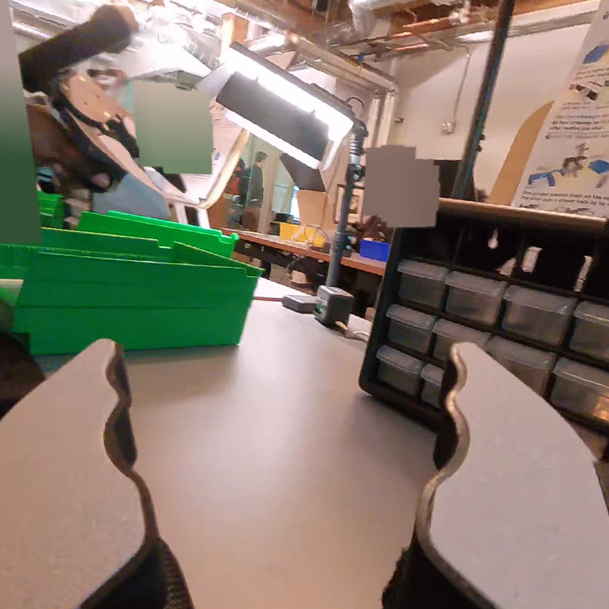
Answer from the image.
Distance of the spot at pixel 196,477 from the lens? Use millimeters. 327
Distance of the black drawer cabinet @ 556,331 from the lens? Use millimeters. 427
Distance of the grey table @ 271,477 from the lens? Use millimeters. 346
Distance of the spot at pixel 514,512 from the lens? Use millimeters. 75
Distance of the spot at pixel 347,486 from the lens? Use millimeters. 355
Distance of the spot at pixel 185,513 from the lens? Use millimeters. 284
